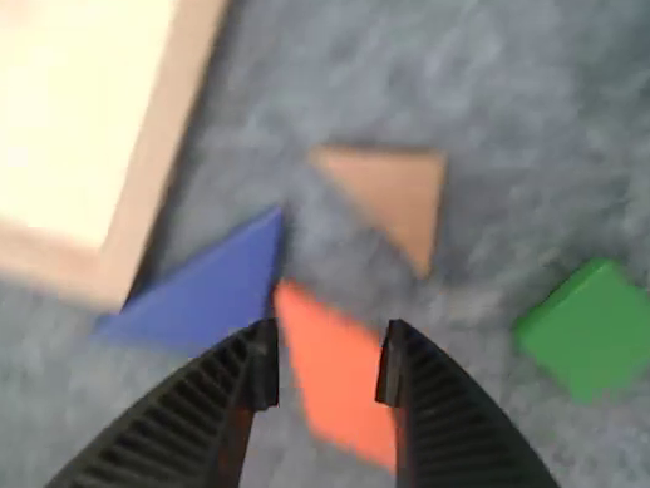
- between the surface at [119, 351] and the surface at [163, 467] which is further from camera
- the surface at [119, 351]
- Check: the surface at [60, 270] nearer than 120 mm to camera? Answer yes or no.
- no
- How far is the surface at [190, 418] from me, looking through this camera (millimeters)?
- 96 mm
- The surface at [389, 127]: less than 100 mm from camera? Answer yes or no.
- no
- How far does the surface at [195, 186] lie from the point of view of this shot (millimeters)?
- 152 mm
